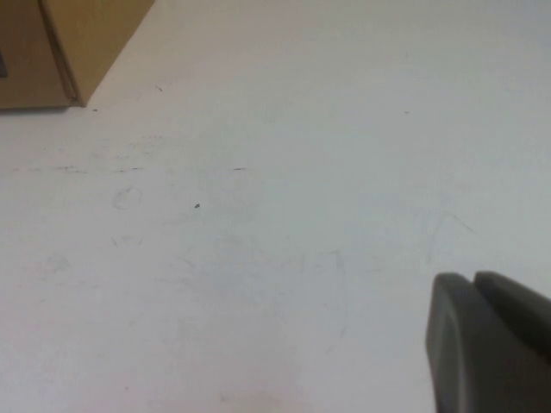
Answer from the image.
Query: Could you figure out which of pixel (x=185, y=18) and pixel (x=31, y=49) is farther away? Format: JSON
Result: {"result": "pixel (x=185, y=18)"}
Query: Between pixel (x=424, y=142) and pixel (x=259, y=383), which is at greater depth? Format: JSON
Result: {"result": "pixel (x=424, y=142)"}
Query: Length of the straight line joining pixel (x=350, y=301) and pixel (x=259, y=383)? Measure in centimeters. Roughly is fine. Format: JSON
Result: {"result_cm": 7}
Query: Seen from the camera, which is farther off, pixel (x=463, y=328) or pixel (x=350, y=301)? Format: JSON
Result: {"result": "pixel (x=350, y=301)"}
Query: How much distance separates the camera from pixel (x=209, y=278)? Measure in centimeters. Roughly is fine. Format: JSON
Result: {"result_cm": 30}
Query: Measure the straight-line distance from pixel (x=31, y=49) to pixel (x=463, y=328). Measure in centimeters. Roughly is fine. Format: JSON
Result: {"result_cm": 44}
